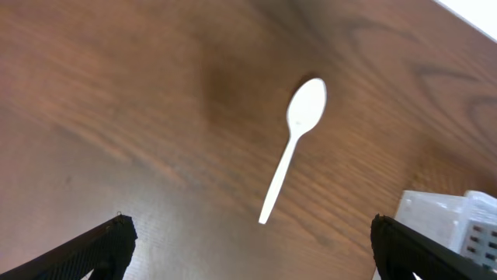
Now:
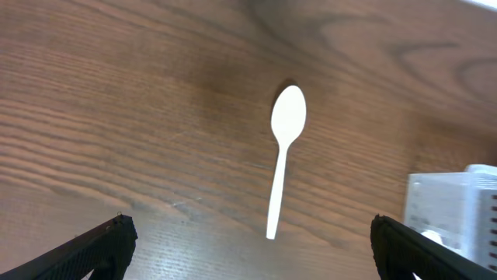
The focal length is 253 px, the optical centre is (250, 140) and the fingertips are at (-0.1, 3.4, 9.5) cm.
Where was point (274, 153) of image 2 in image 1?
[284, 141]
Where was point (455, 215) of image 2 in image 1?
[443, 236]
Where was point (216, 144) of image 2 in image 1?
[228, 119]
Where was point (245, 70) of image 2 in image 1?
[274, 53]
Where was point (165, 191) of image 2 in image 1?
[169, 154]
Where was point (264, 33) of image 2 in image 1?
[300, 22]
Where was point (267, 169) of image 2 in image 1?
[274, 155]
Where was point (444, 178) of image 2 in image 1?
[438, 199]
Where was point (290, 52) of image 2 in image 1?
[321, 47]
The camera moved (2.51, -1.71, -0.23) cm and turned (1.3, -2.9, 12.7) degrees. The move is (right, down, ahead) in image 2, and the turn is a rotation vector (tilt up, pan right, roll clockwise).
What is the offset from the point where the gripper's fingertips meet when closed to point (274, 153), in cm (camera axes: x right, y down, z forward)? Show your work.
Match in image 1: (284, 141)
Lens distortion: small
Without the rotation = (284, 141) rotated by (-1.3, 2.9, -12.7) degrees = (297, 138)
Disparity in x = 297 − 274 = 23 px
Pixels from centre = 297 − 250 = 47 px
Depth = (focal length × move right − pixels from centre × move ahead) ÷ disparity = (253 × 2.51 − 47 × (-0.23)) ÷ 23 = (635.03 − (-10.81)) ÷ 23 = 645.84 ÷ 23 = 28.1 cm
Right of the camera = (x − centre x) × depth ÷ focal length = (274 − 250) × 28.1 ÷ 253 = 2.7 cm
Down from the camera = (y − centre y) × depth ÷ focal length = (153 − 140) × 28.1 ÷ 253 = 1.4 cm
From the fingertips = (right, down, depth) − fingertips = (2.7, 1.4, 28.1) − (-0.1, 3.4, 9.5) = (2.8, -2.0, 18.6) cm
If I closed now, would that point be between the fingertips? no
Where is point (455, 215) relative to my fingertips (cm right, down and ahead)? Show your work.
Match in image 1: (443, 236)
Lens distortion: small
Without the rotation = (443, 236) rotated by (-1.3, 2.9, -12.7) degrees = (484, 198)
Disparity in x = 484 − 455 = 29 px
Pixels from centre = 484 − 250 = 234 px
Depth = (focal length × move right − pixels from centre × move ahead) ÷ disparity = (253 × 2.51 − 234 × (-0.23)) ÷ 29 = (635.03 − (-53.82)) ÷ 29 = 688.85 ÷ 29 = 23.8 cm
Right of the camera ≈ 19.6 cm
Down from the camera ≈ 7.2 cm
From the fingertips = (right, down, depth) − fingertips = (19.6, 7.2, 23.8) − (-0.1, 3.4, 9.5) = (19.7, 3.8, 14.3) cm
If I closed now, would that point be between the fingertips? no
